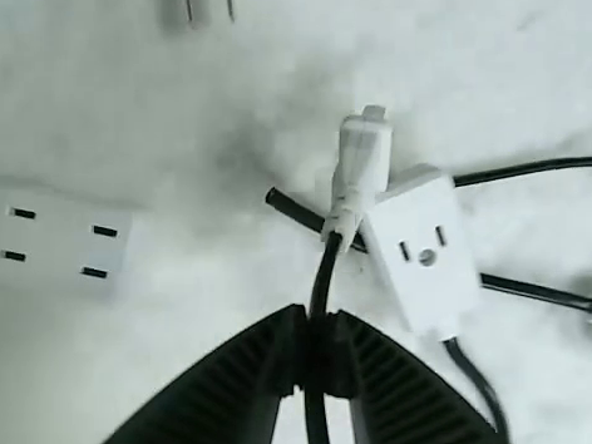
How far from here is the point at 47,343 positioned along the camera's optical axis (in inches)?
7.09

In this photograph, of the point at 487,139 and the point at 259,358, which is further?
the point at 487,139

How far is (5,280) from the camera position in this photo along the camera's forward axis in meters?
0.17

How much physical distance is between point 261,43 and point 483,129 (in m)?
0.09

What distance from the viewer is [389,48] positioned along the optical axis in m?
0.20

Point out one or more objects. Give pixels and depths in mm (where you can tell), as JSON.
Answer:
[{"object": "white double outlet block", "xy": [40, 237], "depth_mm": 170}, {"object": "white single outlet", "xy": [425, 251], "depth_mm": 181}, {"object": "black cord", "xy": [320, 291]}]

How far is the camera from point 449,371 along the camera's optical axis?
0.664 ft

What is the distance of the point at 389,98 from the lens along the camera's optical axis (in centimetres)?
20.0

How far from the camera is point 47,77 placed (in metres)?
0.18

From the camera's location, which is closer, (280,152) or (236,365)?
(236,365)

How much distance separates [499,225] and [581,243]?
1.38 inches

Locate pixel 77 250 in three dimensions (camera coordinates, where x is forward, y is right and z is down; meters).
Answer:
(0.170, -0.063, 0.008)

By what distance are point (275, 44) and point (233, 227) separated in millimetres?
63

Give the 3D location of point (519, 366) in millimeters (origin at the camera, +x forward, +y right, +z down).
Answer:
(207, 84, 54)

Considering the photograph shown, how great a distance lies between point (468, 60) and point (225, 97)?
0.290ft

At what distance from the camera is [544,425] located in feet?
0.68

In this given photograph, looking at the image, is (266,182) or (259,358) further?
(266,182)

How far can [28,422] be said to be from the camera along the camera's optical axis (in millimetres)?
178
